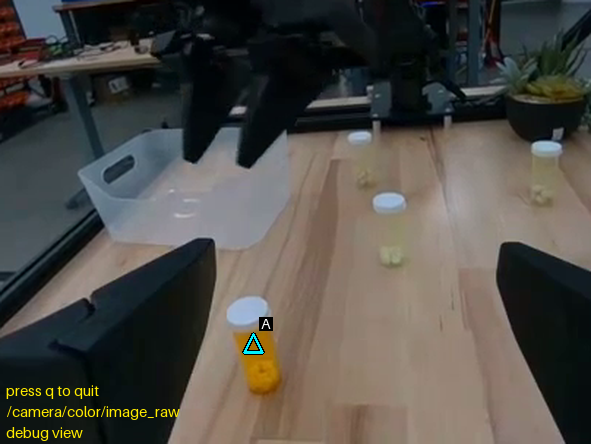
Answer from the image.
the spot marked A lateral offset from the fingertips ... 2.1 in to the left
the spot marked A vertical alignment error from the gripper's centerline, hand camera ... 5.3 in down
